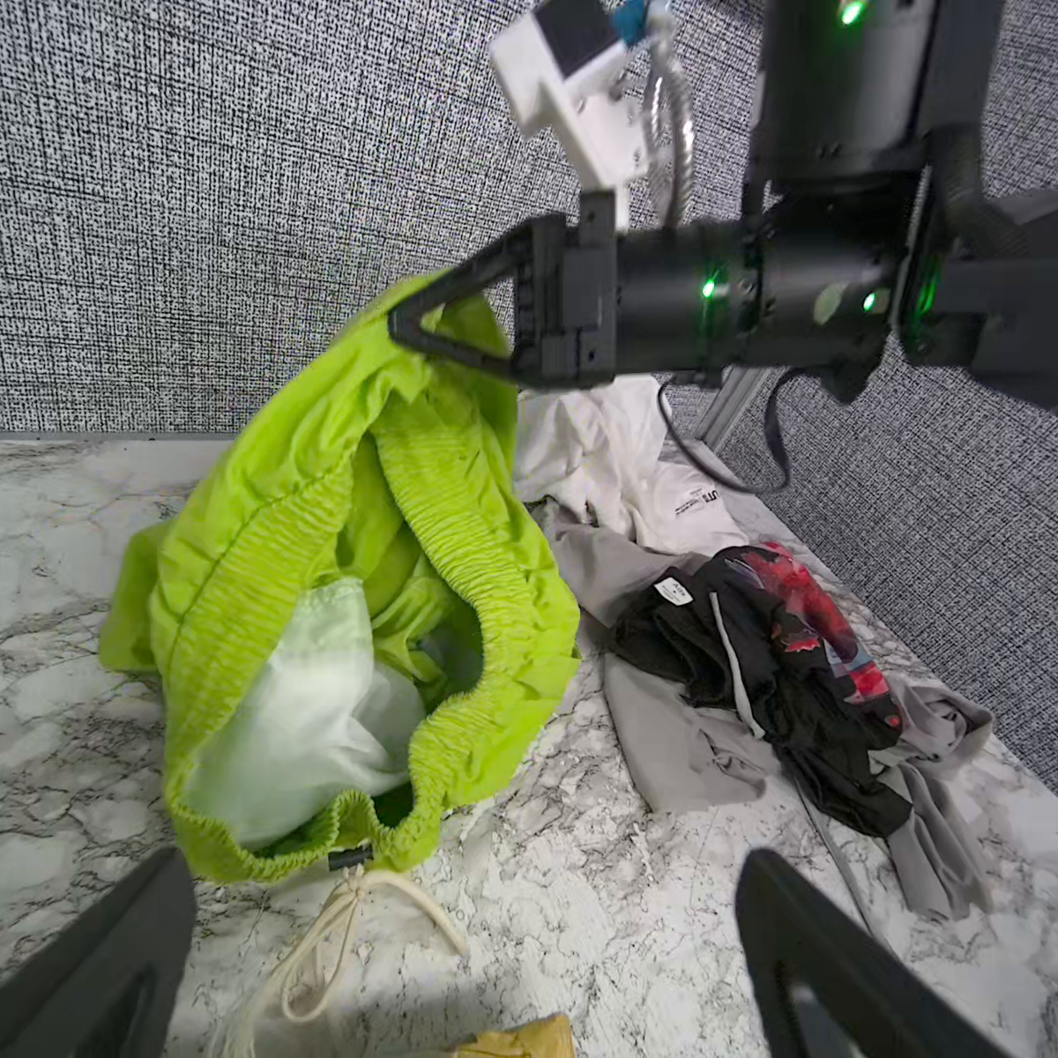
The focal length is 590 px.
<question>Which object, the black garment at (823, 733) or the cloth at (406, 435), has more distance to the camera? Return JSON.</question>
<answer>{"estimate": "black garment"}</answer>
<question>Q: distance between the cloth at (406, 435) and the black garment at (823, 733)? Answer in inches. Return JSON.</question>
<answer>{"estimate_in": 16.4}</answer>
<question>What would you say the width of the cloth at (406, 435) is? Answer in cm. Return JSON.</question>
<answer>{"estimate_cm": 21.8}</answer>
